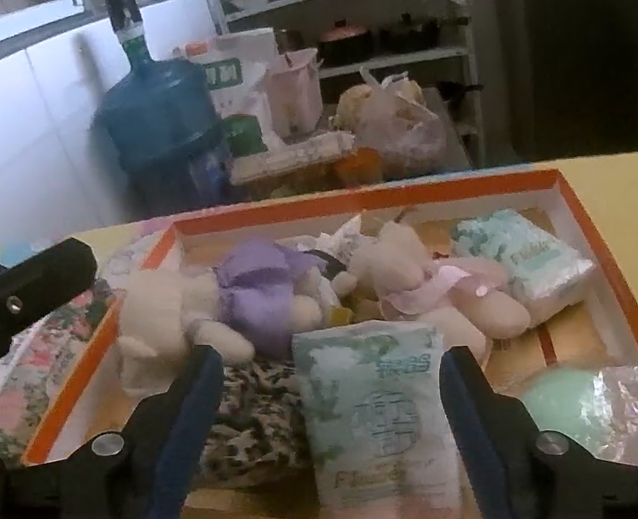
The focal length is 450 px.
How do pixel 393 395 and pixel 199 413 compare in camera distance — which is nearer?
pixel 199 413

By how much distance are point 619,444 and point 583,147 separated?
1869 millimetres

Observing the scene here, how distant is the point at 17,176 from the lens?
0.683 m

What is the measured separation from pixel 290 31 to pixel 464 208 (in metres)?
1.841

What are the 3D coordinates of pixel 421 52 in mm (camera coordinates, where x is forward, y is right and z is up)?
(1684, 418, 843)

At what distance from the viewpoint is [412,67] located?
1792mm

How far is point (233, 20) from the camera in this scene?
1723 millimetres

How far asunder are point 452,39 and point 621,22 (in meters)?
0.721

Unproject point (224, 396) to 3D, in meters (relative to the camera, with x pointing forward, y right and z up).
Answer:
(0.170, -0.037, -0.054)

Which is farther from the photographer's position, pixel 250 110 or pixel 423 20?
pixel 423 20

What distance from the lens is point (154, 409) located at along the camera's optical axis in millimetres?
90

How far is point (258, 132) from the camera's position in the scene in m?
1.229

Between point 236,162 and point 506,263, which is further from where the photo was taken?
point 236,162

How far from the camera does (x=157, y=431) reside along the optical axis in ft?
0.274

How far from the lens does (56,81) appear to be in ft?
2.587

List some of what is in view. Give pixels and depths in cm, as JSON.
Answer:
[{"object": "purple dress", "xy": [257, 292], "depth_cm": 20.6}, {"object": "tissue pack", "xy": [382, 414], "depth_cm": 14.7}, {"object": "orange-rimmed tray", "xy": [600, 255], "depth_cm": 21.1}]

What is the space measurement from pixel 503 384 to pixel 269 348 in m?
0.110

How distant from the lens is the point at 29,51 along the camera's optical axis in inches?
27.46
